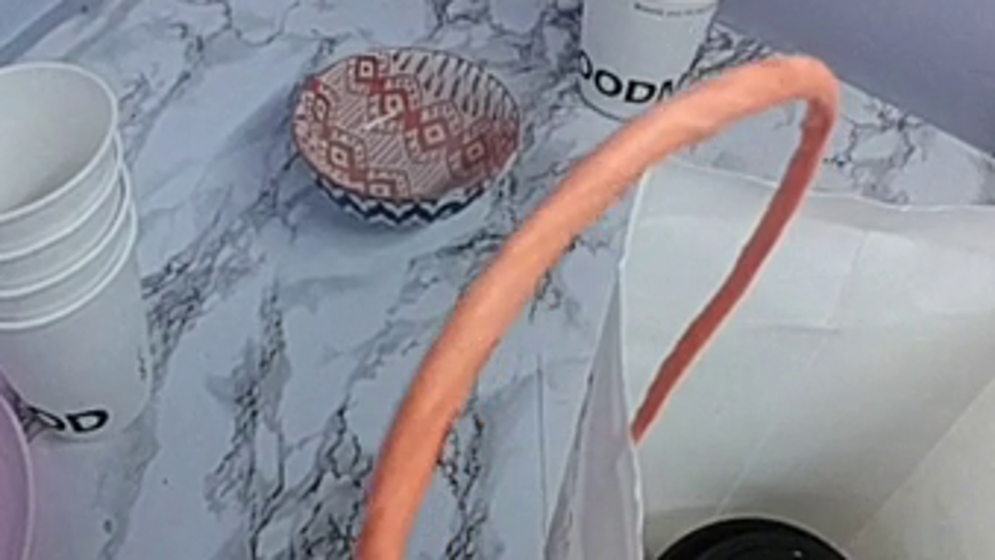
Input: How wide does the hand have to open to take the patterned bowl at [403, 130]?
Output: The patterned bowl at [403, 130]: about 11.7 cm.
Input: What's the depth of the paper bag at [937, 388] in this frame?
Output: About 26.8 cm from the camera.
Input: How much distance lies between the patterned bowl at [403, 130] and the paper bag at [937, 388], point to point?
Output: Best guess: 37.1 cm.
